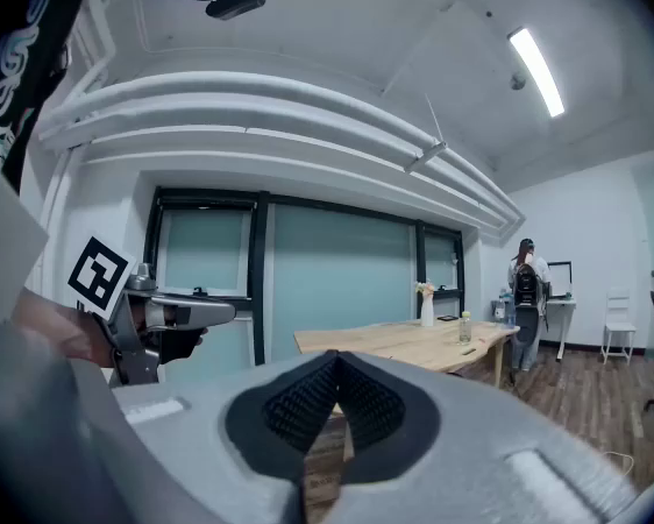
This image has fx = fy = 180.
**Question:** For the log: distance between the spot at pixel (403, 148) and the long wooden table at (414, 338)? Report lengths in cm.
**Answer:** 130.7 cm

**Question:** The long wooden table at (414, 338) — depth? Report lengths in cm.
**Answer:** 91.6 cm

**Question:** How distant is the spot at pixel (244, 170) from the spot at pixel (412, 120)? Report lengths in cm.
**Answer:** 199.0 cm

**Question:** The spot at pixel (264, 140) or the spot at pixel (257, 219): which one is nearer the camera?
**Answer:** The spot at pixel (264, 140)

**Question:** depth of the spot at pixel (496, 231)
Report lengths in cm.
**Answer:** 220.4 cm

**Question:** The spot at pixel (412, 120) vs the spot at pixel (403, 148): is the first one nearer the camera?
**Answer:** No

**Question:** So how far away from us is the spot at pixel (214, 358) in this picture? Report lengths in cm.
**Answer:** 119.0 cm

**Question:** Need depth of the spot at pixel (244, 170) from the camera. Report lengths in cm.
**Answer:** 109.0 cm

